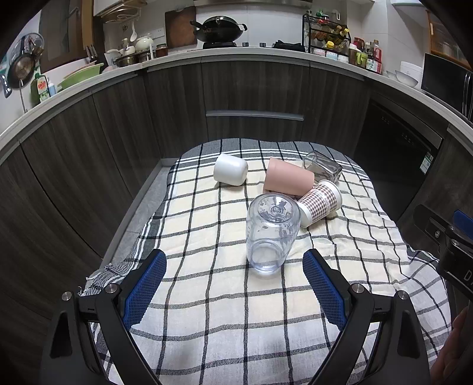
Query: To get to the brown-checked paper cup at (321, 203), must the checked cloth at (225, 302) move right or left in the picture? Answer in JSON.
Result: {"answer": "right"}
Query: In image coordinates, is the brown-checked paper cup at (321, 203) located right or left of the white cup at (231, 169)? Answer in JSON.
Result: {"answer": "right"}
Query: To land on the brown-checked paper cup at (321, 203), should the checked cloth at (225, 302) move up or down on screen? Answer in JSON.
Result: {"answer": "up"}
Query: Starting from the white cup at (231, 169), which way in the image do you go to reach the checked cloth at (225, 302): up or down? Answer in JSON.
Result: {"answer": "down"}
